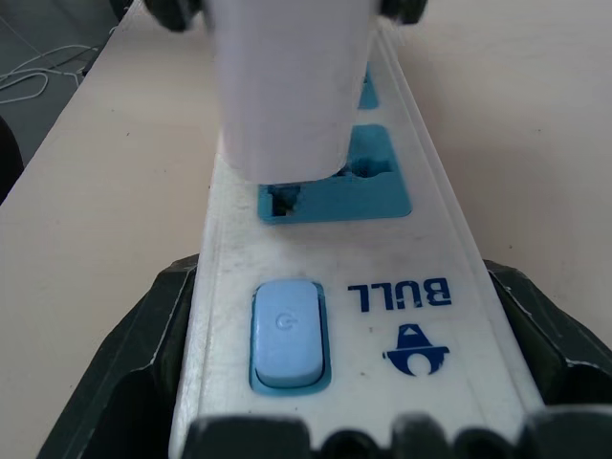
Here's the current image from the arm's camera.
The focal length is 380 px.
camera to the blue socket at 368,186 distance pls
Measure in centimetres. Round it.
It's 8 cm away.
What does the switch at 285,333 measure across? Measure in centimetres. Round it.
It measures about 1 cm.
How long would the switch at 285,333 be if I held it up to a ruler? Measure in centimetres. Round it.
I'd put the switch at 285,333 at 2 cm.
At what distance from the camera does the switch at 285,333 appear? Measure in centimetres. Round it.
Approximately 6 cm.
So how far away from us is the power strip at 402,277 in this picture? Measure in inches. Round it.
That's 3 in.
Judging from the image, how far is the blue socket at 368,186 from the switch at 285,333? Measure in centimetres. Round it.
About 4 cm.
